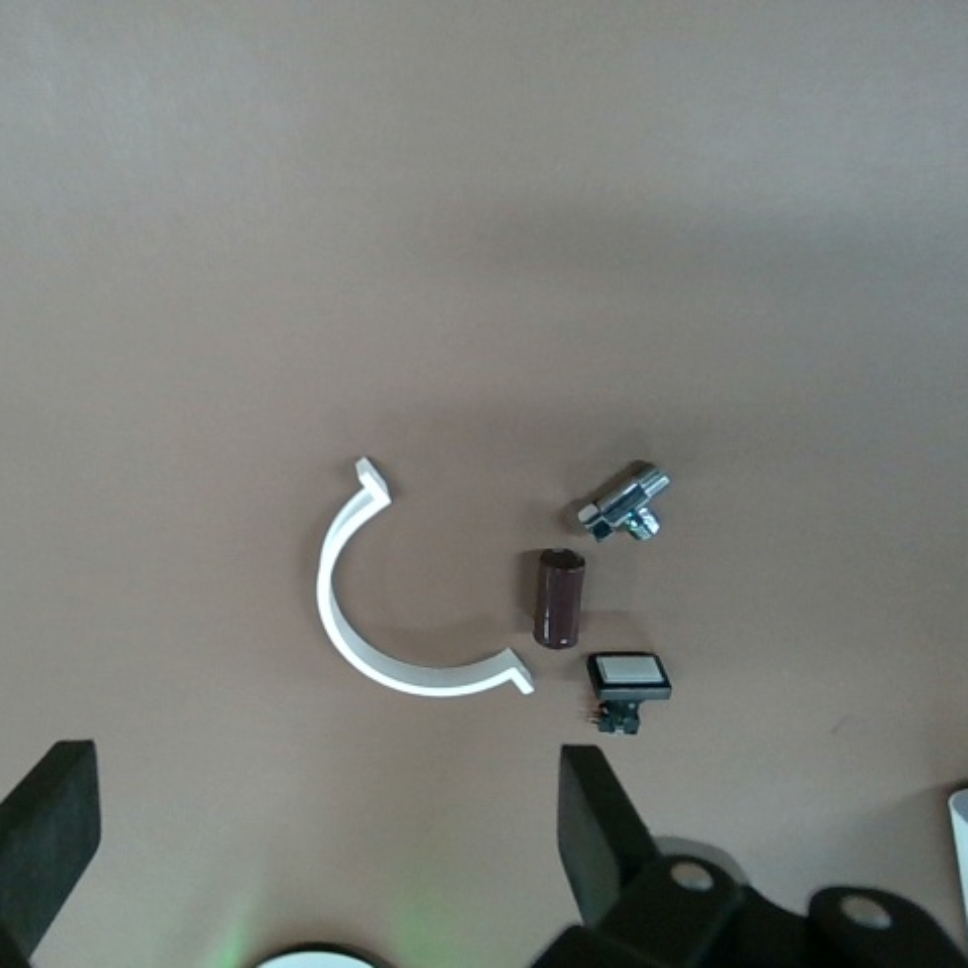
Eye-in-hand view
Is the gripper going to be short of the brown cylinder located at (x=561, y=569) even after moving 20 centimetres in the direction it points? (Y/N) Y
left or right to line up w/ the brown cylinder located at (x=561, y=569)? right
